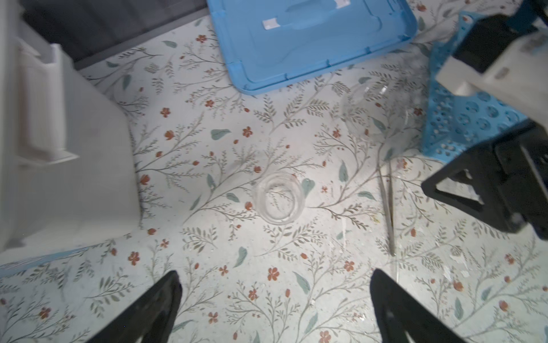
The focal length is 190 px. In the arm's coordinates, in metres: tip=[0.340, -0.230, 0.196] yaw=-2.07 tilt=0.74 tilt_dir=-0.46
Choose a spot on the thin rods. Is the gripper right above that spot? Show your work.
Thin rods: at (390, 234)
Where the gripper would land: (276, 248)
Error right in the picture ≈ 0.160 m
Error up in the picture ≈ 0.017 m
Picture right, in the arm's axes = (cos(yaw), sin(yaw)) = (cos(-2.07), sin(-2.07)) = (-0.479, -0.878)
Picture up, in the arm's axes = (-sin(yaw), cos(yaw)) = (0.878, -0.479)
Move = error right · picture right + error up · picture up = 0.160 · (-0.479, -0.878) + 0.017 · (0.878, -0.479) = (-0.062, -0.149) m
Goal = tip + move = (0.340, -0.230) + (-0.062, -0.149) = (0.278, -0.379) m
Length of the move = √((-0.062)² + (-0.149)²) = 0.161 m
Lined up (within 0.02 m)? 0.161 ≥ 0.02, so no
